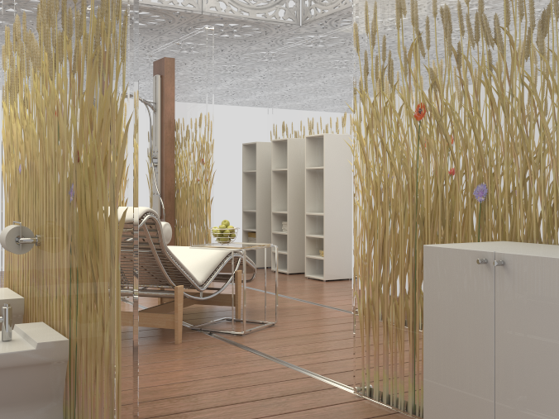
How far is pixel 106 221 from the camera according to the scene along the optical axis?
2190 millimetres

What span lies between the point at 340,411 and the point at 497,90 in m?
1.42

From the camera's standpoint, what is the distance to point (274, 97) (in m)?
8.82

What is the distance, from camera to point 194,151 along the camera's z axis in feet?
25.5

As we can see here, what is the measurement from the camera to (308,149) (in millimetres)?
7578

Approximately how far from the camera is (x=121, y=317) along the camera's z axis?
7.51ft

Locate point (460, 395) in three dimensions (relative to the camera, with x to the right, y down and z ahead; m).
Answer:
(0.53, 0.54, 2.17)

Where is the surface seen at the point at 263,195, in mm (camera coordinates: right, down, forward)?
(-188, -164, 8527)

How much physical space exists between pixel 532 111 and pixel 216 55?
8.18 meters

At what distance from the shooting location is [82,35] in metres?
2.41

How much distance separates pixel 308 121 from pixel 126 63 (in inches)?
237

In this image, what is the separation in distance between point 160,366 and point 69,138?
162 centimetres

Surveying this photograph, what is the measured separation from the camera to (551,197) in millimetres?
2315

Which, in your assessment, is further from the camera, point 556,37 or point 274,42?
point 274,42

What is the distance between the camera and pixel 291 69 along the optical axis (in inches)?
333

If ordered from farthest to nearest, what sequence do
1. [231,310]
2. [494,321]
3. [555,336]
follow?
[231,310], [494,321], [555,336]

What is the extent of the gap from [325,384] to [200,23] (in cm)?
570

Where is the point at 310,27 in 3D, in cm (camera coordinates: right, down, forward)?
(36, -210, 841)

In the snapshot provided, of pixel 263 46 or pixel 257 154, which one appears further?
pixel 263 46

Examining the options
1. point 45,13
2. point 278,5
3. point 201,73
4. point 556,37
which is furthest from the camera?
point 278,5

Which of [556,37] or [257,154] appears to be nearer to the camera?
[556,37]

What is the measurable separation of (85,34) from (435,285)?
1374mm

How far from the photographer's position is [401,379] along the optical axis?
2.96 metres
